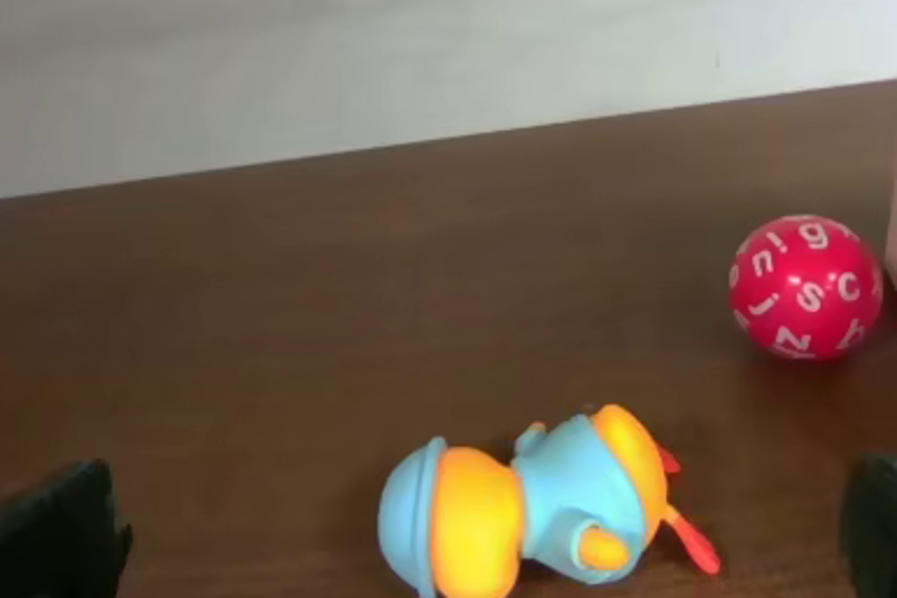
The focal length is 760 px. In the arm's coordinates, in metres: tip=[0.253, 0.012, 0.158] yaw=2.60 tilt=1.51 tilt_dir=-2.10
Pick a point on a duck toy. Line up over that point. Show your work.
Duck toy: at (567, 508)
Where the gripper would land: below the picture
Offset right in the picture ~ 0.006 m
Offset up in the picture ~ 0.105 m
Picture right, in the arm's axes = (cos(yaw), sin(yaw)) = (cos(2.60), sin(2.60)) = (-0.857, 0.516)
Picture up, in the arm's axes = (-sin(yaw), cos(yaw)) = (-0.516, -0.857)
Move = offset right * picture right + offset up * picture up = 0.006 * (-0.857, 0.516) + 0.105 * (-0.516, -0.857) = (-0.059, -0.087) m
Goal = tip + move = (0.253, 0.012) + (-0.059, -0.087) = (0.194, -0.075) m
Length of the move = sqrt((-0.059)**2 + (-0.087)**2) = 0.105 m
Lined up before moving (within 0.02 m)? 0.105 >= 0.02, so no
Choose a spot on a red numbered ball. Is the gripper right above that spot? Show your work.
Red numbered ball: at (804, 271)
Where the gripper would land: below the picture
Offset right in the picture ~ 0.116 m
Offset up in the picture ~ 0.203 m
Picture right, in the arm's axes = (cos(yaw), sin(yaw)) = (cos(2.60), sin(2.60)) = (-0.857, 0.516)
Picture up, in the arm's axes = (-sin(yaw), cos(yaw)) = (-0.516, -0.857)
Move = offset right * picture right + offset up * picture up = 0.116 * (-0.857, 0.516) + 0.203 * (-0.516, -0.857) = (-0.204, -0.114) m
Goal = tip + move = (0.253, 0.012) + (-0.204, -0.114) = (0.049, -0.102) m
Length of the move = sqrt((-0.204)**2 + (-0.114)**2) = 0.234 m
Lined up (within 0.02 m)? 0.234 >= 0.02, so no
